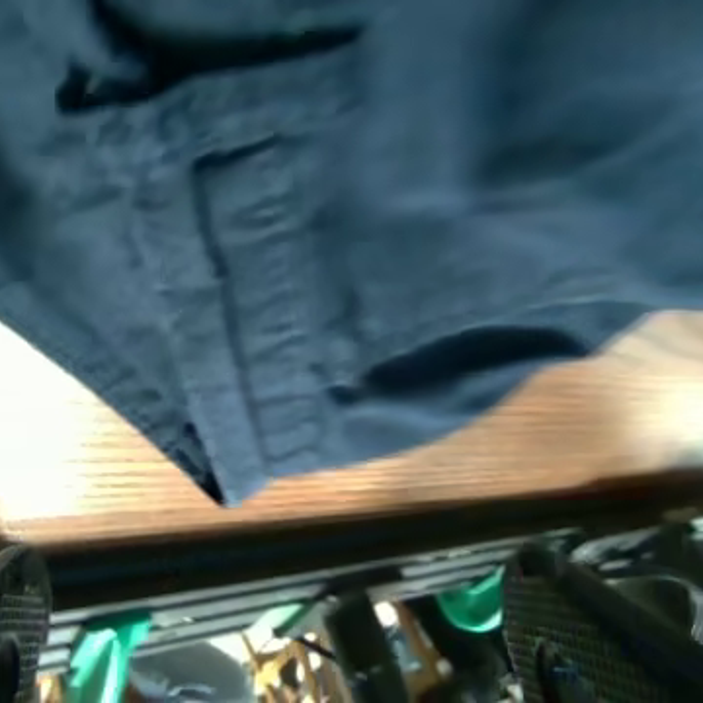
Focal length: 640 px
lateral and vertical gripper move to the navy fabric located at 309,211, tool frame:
0.007 meters right and 0.042 meters up
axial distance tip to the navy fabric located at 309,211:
0.052 meters
